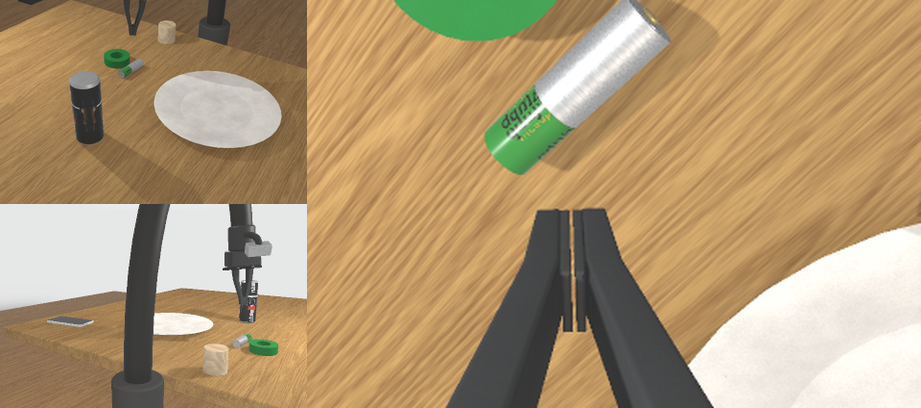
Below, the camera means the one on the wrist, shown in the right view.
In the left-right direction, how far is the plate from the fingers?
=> Right by 5.5 inches
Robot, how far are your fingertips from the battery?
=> 3.2 inches
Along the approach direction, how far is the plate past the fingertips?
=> 3.3 inches
